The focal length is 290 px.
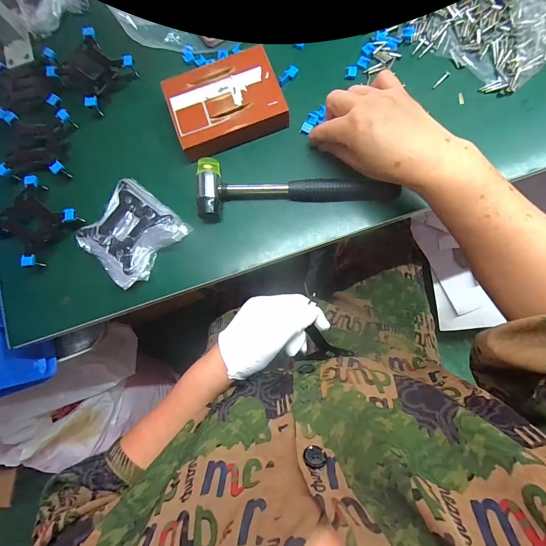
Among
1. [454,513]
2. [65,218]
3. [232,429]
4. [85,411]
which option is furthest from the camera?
[85,411]

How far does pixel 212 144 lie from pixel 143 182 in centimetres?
18.4

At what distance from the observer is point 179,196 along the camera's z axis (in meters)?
0.494

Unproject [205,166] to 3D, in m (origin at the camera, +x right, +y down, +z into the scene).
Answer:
(-0.082, -0.130, 0.356)

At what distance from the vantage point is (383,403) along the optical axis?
0.812ft

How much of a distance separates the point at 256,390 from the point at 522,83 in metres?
0.485

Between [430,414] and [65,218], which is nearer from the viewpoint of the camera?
[430,414]

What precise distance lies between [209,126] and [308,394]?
327 mm

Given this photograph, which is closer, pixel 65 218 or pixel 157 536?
pixel 157 536

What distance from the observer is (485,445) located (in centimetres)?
18.6

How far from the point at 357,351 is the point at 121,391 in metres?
0.703

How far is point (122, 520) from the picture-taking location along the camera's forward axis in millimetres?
215

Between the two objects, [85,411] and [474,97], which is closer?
[474,97]

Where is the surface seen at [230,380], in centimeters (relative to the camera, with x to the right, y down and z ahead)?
(-4.5, 11.4, 31.0)

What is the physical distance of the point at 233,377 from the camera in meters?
0.302

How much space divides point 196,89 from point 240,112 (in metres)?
0.066

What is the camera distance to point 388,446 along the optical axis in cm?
19.8

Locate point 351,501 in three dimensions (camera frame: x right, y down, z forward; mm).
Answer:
(49, 144, 184)

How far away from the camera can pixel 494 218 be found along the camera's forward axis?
0.262 metres

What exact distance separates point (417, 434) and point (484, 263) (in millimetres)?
180

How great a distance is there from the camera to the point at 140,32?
0.374 m

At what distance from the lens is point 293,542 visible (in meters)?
0.158

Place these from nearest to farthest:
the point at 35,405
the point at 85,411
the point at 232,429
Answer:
1. the point at 232,429
2. the point at 35,405
3. the point at 85,411
